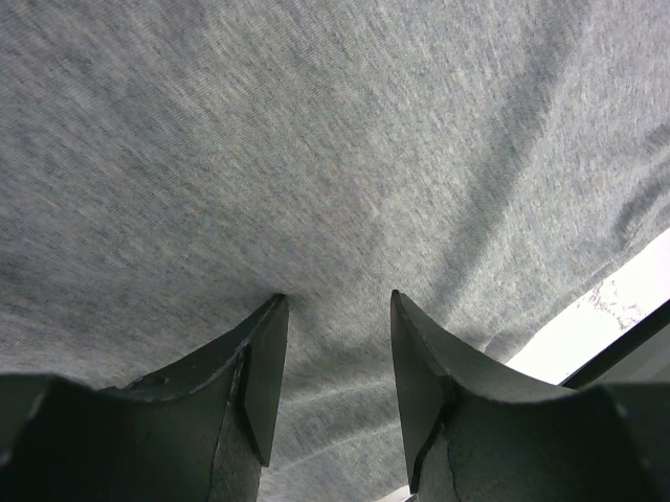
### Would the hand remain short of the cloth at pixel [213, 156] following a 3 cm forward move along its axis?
No.

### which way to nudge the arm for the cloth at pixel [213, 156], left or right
I'm going with left.

